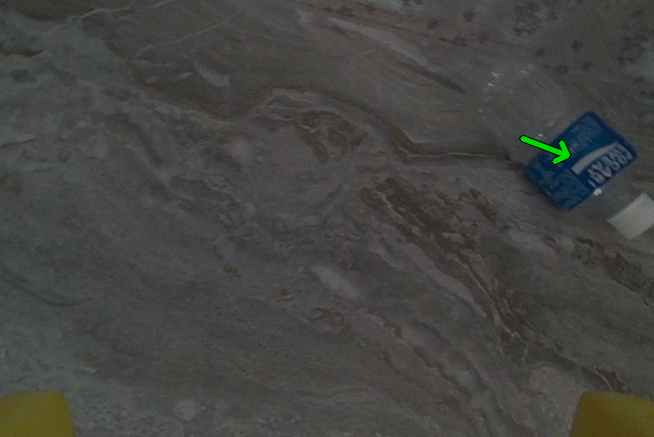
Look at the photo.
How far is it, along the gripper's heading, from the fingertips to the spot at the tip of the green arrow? about 0.277 metres
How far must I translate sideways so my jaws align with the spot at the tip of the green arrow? right 0.173 metres
